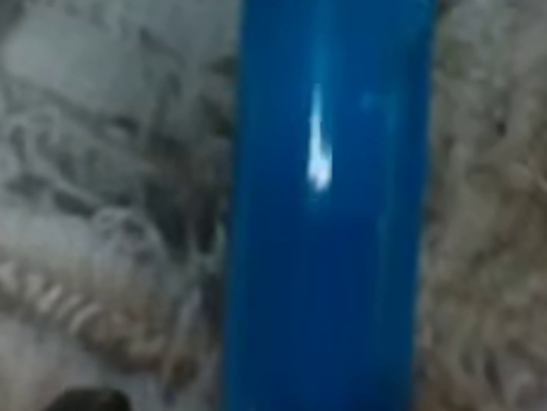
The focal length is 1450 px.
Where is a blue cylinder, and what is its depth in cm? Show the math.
Pixel: (330, 175)
Edges: (236, 197), (422, 209)
Apparent span = √((422 − 236)² + (209 − 197)²) = 186 px
True span ≈ 1.7 cm
Distance = focal length × true span / apparent span = 1450 × 1.7 / 186 = 13.3 cm
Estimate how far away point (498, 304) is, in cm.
14.7
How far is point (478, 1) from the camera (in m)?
0.14
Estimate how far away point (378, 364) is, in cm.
13.2
